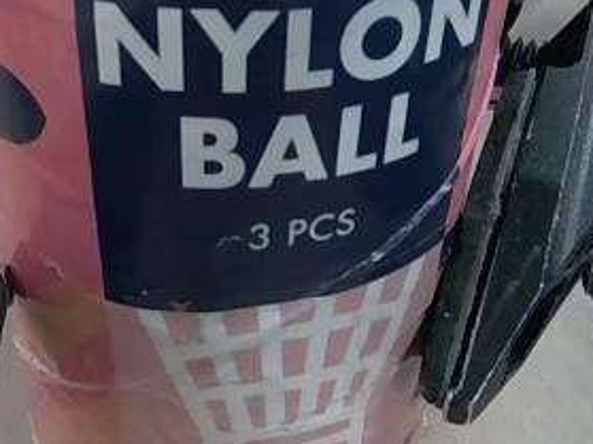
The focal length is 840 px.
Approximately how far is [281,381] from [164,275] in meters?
0.021

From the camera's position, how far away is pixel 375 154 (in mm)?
78

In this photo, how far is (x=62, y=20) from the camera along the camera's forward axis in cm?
6.8

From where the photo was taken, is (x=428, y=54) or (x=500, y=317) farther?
(x=500, y=317)

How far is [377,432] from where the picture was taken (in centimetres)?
11.1

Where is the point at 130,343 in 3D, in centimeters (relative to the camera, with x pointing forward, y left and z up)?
(9.0, 1.8, -1.3)

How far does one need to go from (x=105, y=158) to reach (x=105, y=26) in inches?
0.50

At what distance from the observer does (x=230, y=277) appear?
8.2 cm

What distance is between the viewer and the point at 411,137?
79 mm

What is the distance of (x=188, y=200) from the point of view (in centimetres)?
7.6

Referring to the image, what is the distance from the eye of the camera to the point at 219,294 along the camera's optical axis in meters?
0.083

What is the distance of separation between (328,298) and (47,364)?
3.8 centimetres

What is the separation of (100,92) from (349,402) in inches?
2.04

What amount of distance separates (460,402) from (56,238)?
0.165 ft

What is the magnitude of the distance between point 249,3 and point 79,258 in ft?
0.109

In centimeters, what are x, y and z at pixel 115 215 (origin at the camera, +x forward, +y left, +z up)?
(7.8, 1.7, 0.1)

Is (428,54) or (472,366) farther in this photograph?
(472,366)

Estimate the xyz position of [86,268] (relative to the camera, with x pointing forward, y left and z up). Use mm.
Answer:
(84, 22, -5)

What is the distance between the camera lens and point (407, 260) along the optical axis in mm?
91

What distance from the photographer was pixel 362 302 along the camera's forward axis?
0.298ft
